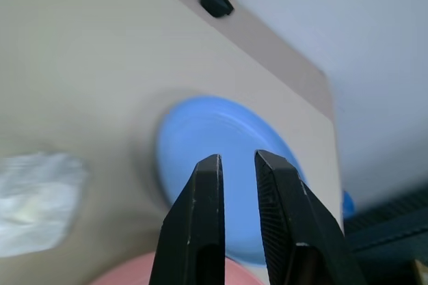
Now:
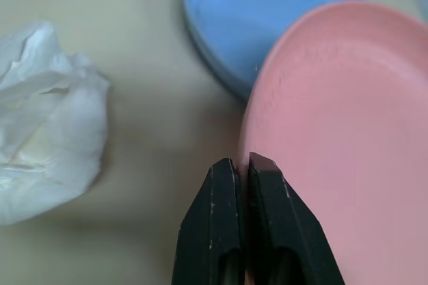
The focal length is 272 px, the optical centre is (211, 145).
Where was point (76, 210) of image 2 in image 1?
[40, 257]
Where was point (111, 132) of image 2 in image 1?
[81, 205]
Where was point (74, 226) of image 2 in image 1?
[35, 268]
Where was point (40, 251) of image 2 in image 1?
[6, 282]
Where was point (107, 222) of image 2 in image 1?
[58, 269]
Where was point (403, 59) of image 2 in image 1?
hidden
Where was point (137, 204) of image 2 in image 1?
[83, 260]
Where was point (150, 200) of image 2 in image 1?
[92, 259]
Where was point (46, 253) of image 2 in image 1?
[10, 284]
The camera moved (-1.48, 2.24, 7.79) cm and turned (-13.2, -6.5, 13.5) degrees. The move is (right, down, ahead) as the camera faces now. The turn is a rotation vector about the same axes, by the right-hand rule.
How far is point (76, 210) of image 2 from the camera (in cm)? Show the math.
Match in image 1: (40, 257)
Lens distortion: small
With the camera's turn undone = (40, 257) rotated by (13.2, 6.5, -13.5) degrees = (110, 214)
Shift in x = 110 − 76 = 34 px
Pixels from centre = 110 − 211 = -101 px
Depth = (focal length × move right − pixels from centre × move ahead) / shift = (272 × (-1.48) − (-101) × 7.79) / 34 = (-402.56 − (-786.79)) / 34 = 384.23 / 34 = 11.3 cm
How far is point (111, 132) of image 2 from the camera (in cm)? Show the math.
Match in image 1: (81, 205)
Lens distortion: small
With the camera's turn undone = (81, 205) rotated by (13.2, 6.5, -13.5) degrees = (129, 164)
Shift in y = 164 − 132 = 32 px
Pixels from centre = 164 − 145 = 19 px
Depth = (focal length × move down − pixels from centre × move ahead) / shift = (272 × 2.24 − 19 × 7.79) / 32 = (609.28 − 148.01) / 32 = 461.27 / 32 = 14.4 cm
